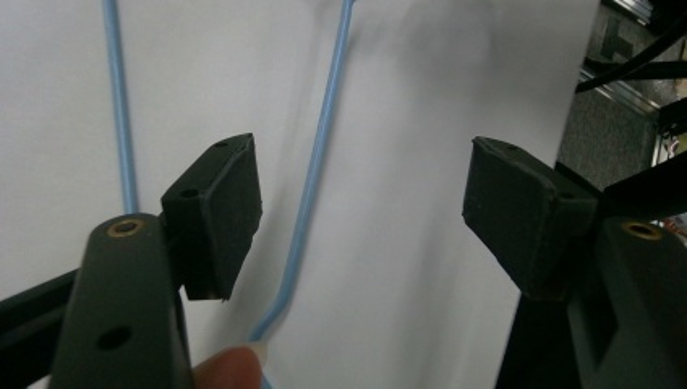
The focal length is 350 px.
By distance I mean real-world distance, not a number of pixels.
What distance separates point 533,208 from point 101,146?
14.3 centimetres

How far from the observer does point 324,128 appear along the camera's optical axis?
0.500 ft

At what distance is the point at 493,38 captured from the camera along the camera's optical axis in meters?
0.190

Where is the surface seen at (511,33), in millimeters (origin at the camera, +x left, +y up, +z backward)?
(-95, 90, -194)

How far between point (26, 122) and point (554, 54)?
0.251 metres

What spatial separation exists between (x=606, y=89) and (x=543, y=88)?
1236 millimetres

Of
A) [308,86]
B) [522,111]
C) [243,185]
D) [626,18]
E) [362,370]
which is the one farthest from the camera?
[626,18]

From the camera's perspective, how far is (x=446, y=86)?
0.174 meters

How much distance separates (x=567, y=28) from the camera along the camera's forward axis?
0.677ft

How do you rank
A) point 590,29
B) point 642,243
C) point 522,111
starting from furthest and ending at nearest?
point 590,29 → point 522,111 → point 642,243

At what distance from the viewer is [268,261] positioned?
0.436 feet

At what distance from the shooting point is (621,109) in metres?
1.134

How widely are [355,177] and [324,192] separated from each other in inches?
0.60

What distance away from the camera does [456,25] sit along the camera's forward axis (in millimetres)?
186

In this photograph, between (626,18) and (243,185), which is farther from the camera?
(626,18)

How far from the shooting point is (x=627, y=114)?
1.140m

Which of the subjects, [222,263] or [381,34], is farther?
[381,34]

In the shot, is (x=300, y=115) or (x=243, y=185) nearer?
(x=243, y=185)

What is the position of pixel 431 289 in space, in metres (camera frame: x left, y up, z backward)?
(-0.038, -0.040, -0.147)

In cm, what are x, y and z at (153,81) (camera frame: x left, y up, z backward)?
(7.5, 4.5, -13.9)

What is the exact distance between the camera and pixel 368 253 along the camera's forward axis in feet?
0.472

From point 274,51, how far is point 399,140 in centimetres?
6.9

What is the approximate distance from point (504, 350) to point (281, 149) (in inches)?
5.08
